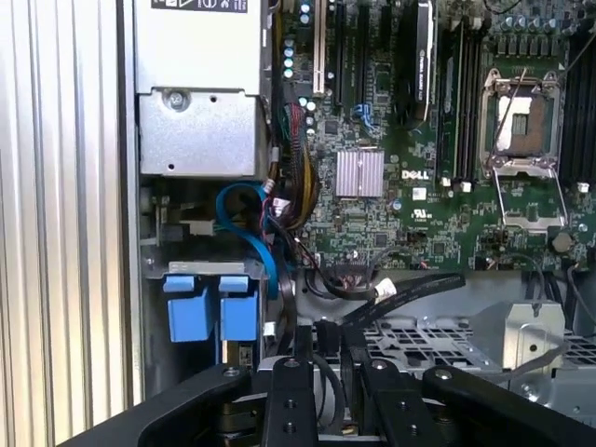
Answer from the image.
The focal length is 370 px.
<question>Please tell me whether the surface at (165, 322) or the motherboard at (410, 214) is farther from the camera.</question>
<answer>the motherboard at (410, 214)</answer>
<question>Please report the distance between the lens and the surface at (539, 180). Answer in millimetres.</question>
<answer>354 millimetres</answer>
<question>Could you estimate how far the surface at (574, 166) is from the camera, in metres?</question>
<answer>0.348 metres</answer>
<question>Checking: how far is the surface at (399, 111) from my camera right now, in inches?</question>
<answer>12.0 inches</answer>
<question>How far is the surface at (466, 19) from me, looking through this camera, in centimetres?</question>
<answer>32.1 centimetres</answer>
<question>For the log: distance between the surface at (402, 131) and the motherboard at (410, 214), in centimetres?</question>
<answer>7.8 centimetres</answer>
